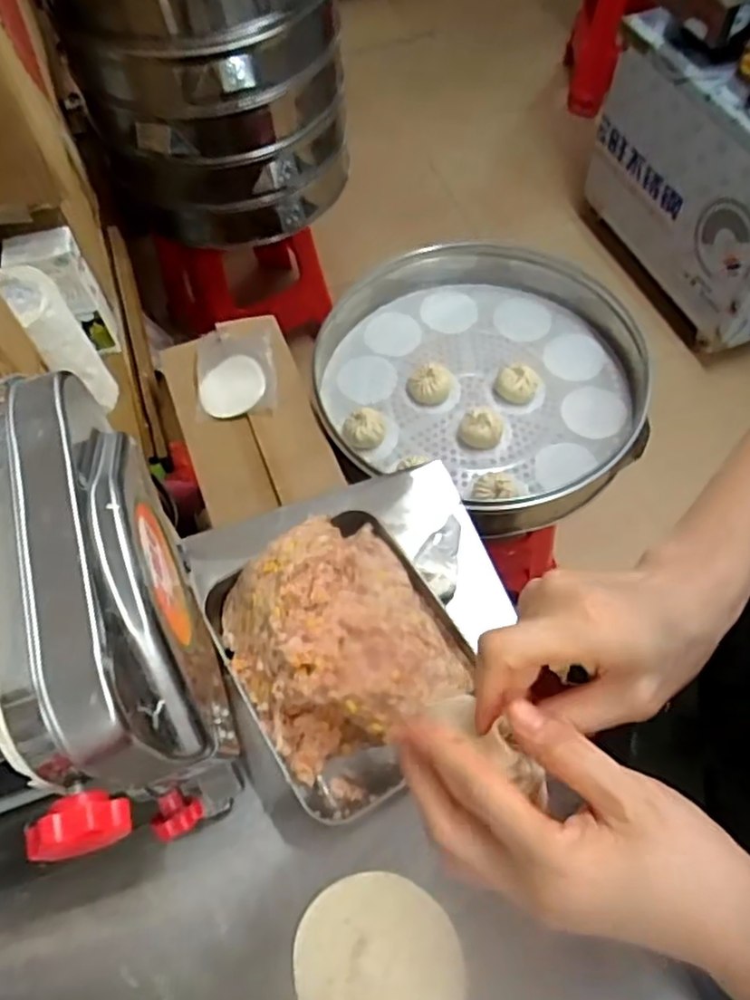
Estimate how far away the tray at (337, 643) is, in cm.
62.3
